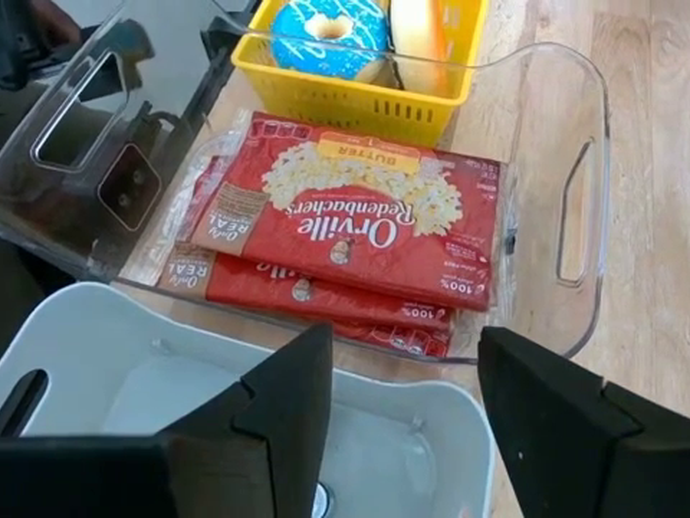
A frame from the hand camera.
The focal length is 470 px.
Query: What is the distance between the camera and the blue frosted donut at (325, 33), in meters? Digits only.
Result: 0.302
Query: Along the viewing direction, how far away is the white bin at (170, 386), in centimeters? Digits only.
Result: 25.7
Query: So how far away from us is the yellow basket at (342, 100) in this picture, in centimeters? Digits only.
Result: 29.9
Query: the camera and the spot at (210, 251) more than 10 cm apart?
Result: yes
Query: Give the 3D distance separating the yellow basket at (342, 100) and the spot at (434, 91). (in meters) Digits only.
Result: 0.059
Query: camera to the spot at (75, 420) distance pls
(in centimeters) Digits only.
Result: 23.1
